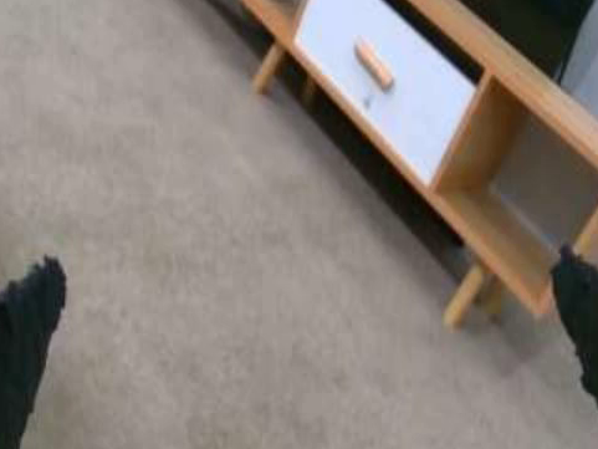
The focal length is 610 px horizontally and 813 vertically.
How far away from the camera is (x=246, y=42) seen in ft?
6.209

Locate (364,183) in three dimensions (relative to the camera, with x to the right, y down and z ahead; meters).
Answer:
(0.169, -0.078, 1.608)

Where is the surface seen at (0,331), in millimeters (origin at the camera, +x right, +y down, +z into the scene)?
(-49, 13, 95)

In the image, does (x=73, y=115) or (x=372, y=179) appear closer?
(x=73, y=115)

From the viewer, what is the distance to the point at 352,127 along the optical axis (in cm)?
183.3

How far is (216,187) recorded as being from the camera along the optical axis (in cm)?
122.9

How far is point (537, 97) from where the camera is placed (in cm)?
122.2

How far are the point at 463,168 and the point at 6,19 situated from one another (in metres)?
1.007

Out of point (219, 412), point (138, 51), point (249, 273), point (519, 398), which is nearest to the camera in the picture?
point (219, 412)

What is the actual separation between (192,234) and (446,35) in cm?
66.1

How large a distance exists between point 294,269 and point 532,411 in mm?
547

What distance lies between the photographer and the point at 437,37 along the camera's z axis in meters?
1.360

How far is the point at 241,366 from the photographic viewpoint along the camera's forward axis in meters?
0.915

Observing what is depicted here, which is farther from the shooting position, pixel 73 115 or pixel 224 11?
pixel 224 11

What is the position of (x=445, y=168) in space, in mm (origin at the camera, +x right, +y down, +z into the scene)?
(304, -86, 1296)

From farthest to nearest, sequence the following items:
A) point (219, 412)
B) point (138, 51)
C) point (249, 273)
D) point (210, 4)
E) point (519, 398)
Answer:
point (210, 4) → point (138, 51) → point (519, 398) → point (249, 273) → point (219, 412)

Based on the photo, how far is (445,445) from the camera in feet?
3.374

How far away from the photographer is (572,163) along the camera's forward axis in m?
1.397

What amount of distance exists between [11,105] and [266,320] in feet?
1.785

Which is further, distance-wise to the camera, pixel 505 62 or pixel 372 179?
pixel 372 179

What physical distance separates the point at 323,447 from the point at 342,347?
212mm

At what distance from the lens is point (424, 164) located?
1.319 m

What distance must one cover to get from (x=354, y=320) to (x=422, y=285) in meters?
0.285
